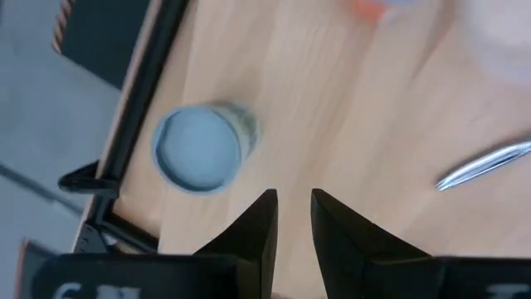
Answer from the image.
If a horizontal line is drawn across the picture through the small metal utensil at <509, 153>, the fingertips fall below it.
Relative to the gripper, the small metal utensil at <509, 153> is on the right.
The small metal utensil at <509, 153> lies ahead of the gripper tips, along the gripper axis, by 6 inches.
